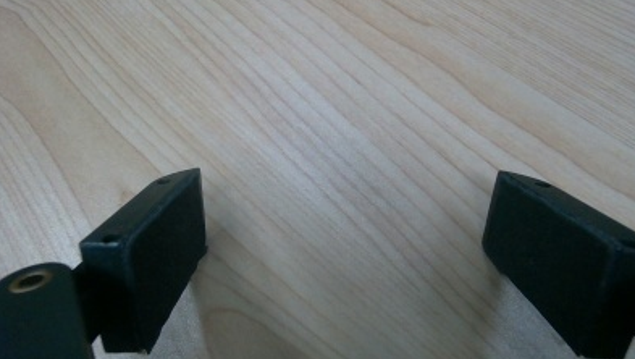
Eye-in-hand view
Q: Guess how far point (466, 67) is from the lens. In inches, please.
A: The depth is 5 in.
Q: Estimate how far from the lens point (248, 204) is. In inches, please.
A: Approximately 4 in.
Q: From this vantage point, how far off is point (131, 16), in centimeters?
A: 14 cm or so.
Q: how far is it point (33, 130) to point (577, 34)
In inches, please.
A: ~8 in
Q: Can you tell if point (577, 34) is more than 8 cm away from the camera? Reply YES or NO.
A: YES.
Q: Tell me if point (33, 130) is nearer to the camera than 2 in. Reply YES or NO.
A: NO.
